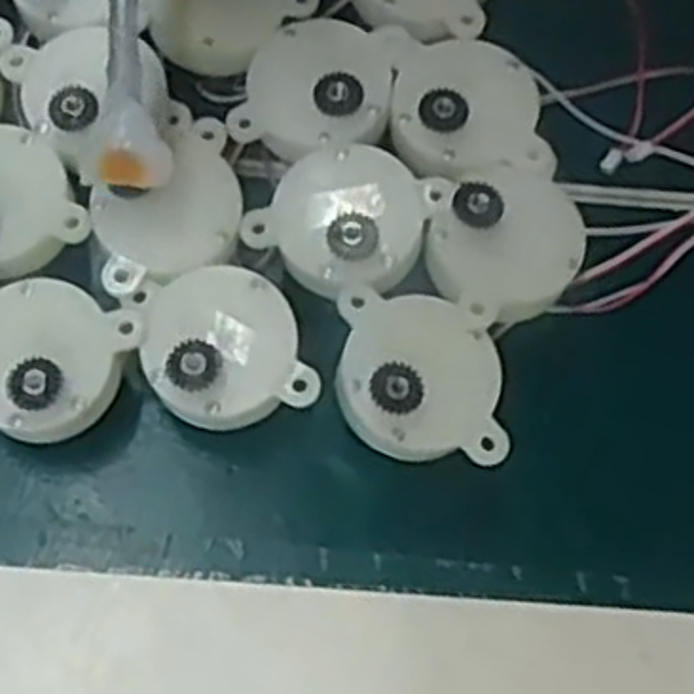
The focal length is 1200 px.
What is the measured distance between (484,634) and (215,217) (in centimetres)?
10.4

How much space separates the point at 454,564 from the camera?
0.261 meters

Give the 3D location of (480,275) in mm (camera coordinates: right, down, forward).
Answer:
(28, -15, 254)

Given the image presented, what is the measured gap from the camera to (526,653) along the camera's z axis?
25.6cm

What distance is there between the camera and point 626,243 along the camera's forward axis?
0.279m

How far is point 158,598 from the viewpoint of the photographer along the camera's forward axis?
253mm

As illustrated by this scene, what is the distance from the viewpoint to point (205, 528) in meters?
0.259

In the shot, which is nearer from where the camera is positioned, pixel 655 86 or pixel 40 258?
pixel 40 258

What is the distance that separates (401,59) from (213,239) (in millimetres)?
61

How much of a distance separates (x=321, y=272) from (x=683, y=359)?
89mm

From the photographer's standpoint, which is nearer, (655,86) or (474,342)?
(474,342)

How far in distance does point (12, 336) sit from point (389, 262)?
80mm

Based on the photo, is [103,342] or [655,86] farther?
[655,86]

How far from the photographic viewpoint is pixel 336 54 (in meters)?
0.269

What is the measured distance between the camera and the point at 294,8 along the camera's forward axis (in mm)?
271

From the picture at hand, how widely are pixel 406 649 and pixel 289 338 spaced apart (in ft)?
0.226

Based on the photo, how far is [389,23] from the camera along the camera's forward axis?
27.1cm

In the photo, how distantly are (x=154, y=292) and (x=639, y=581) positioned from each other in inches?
4.70

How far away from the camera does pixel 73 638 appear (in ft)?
0.819

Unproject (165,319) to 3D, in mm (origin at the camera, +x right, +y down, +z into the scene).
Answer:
(-37, -6, 245)

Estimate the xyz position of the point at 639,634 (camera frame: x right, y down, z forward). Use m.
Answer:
(0.060, 0.059, 0.259)
